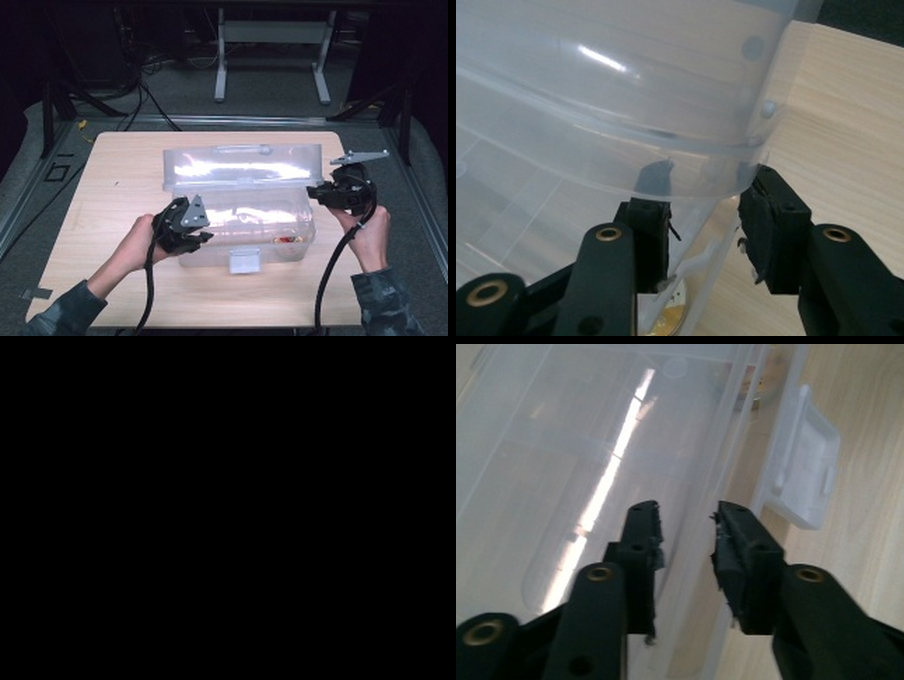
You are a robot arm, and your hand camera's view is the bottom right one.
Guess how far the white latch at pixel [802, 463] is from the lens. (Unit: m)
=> 0.19 metres
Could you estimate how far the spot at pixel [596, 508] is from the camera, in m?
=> 0.28 metres
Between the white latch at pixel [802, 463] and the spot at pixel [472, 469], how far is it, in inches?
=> 13 inches
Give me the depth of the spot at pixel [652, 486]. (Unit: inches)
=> 11 inches
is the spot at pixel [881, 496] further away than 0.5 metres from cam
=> No
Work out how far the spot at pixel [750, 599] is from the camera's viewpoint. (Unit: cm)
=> 8 centimetres
